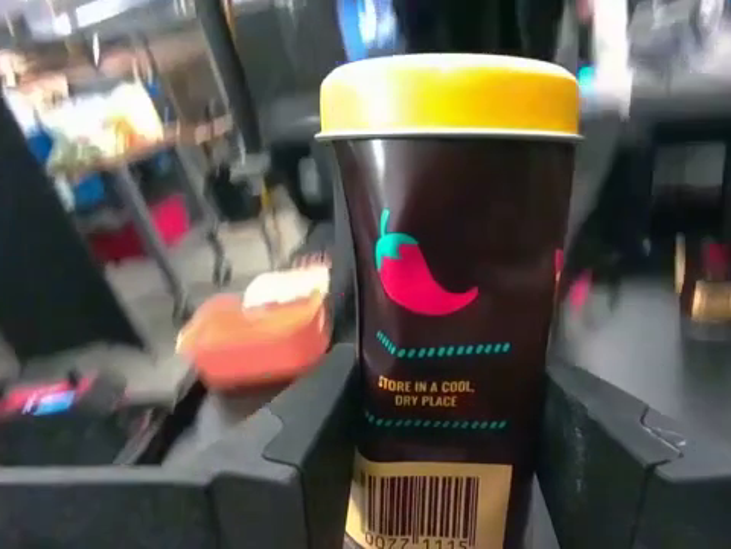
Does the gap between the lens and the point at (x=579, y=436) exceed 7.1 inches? No.
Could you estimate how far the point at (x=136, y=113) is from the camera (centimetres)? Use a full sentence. Seen from the camera, the point at (x=136, y=113) lies at a depth of 280.0 centimetres.
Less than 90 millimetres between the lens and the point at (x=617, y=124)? No.
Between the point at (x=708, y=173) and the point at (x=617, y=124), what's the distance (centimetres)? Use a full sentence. The estimated distance from the point at (x=617, y=124) to the point at (x=708, y=173) is 4.0 centimetres.
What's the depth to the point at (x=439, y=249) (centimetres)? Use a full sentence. From the viewpoint of this photo, the point at (x=439, y=249) is 7.5 centimetres away.
